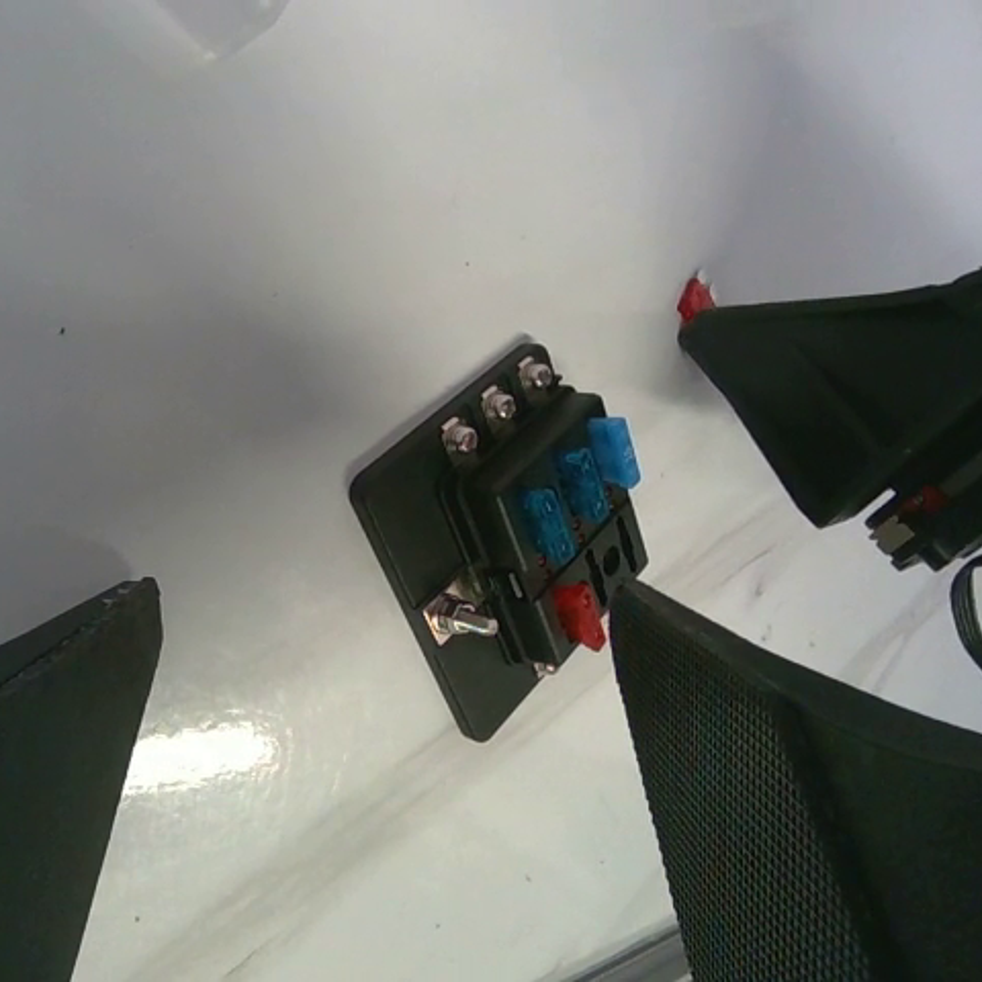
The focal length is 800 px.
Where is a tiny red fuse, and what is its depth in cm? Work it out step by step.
Pixel: (575, 602)
Edge pixels: (572, 586), (587, 647)
Size in pixels = √((587 - 572)² + (647 - 586)²) = 63 px
Real size ≈ 1.7 cm
Distance from the camera = focal length × real size / size in pixels = 800 × 1.7 / 63 = 21.6 cm
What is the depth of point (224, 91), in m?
0.154
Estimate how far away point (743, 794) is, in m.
0.094
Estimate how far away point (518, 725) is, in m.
0.234
